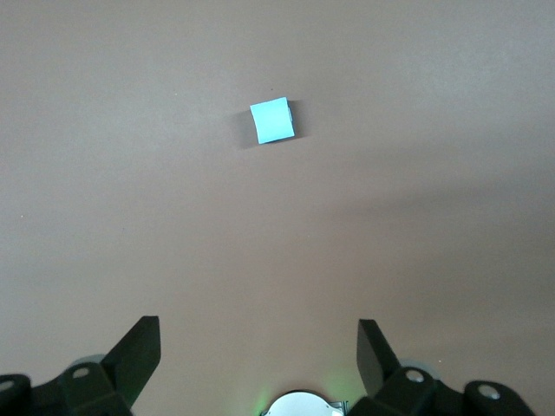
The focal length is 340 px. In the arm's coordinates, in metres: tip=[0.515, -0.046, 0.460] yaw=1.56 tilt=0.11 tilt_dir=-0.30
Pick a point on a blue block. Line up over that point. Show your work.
Blue block: pixel (272, 120)
Going straight down, the gripper lands at: (282, 196)
Offset right in the picture ≈ -0.011 m
Offset up in the picture ≈ 0.131 m
Picture right, in the arm's axes = (cos(yaw), sin(yaw)) = (cos(1.56), sin(1.56)) = (0.011, 1.000)
Picture up, in the arm's axes = (-sin(yaw), cos(yaw)) = (-1.000, 0.011)
Move = offset right × picture right + offset up × picture up = -0.011 × (0.011, 1.000) + 0.131 × (-1.000, 0.011) = (-0.131, -0.010) m
Goal = tip + move = (0.515, -0.046) + (-0.131, -0.010) = (0.384, -0.056) m
Distance to move = √((-0.131)² + (-0.010)²) = 0.131 m
Already lined up (within 0.02 m)? 0.131 ≥ 0.02, so no
